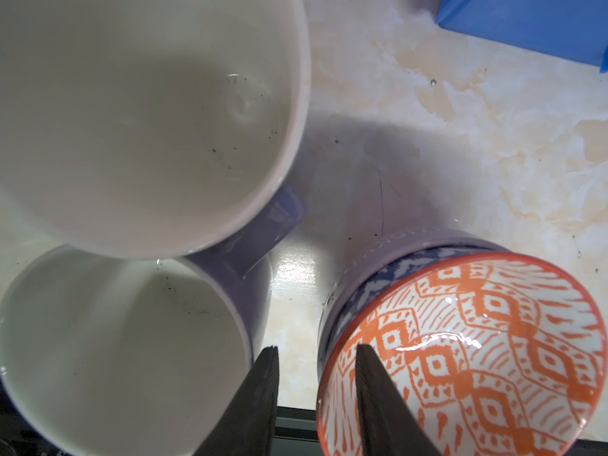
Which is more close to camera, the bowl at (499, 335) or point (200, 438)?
Of the two, the bowl at (499, 335) and point (200, 438), the one nearest the camera is point (200, 438).
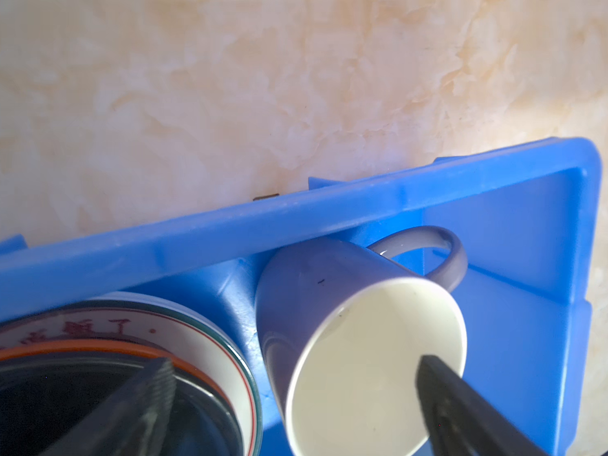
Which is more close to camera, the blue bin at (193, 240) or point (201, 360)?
Of the two, the blue bin at (193, 240) and point (201, 360), the one nearest the camera is the blue bin at (193, 240).
